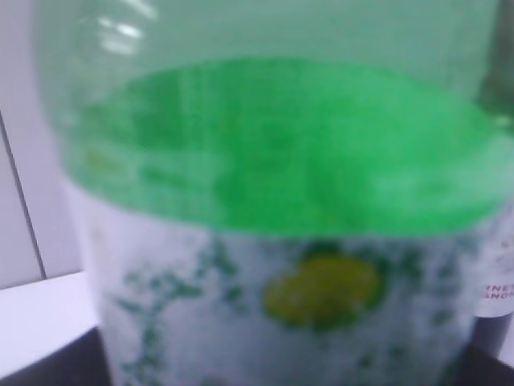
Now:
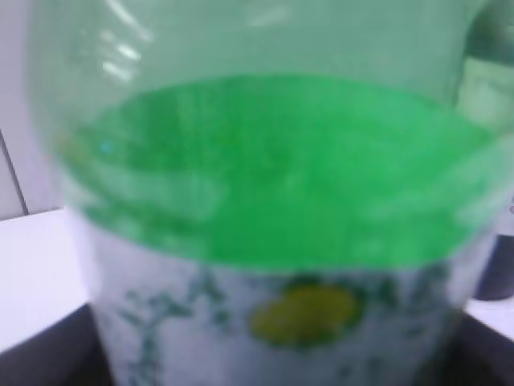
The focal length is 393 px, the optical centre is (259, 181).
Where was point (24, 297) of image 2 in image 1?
hidden
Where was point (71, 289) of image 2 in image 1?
hidden
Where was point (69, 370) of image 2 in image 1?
on the gripper
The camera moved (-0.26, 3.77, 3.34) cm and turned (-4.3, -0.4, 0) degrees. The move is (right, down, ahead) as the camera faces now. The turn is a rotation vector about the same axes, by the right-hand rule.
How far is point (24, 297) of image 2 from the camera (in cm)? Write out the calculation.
Same point in image 1: hidden, so can't triangulate
Depth ~ 23.7 cm
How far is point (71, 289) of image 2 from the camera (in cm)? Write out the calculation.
Same point in image 1: hidden, so can't triangulate
Depth ~ 24.7 cm
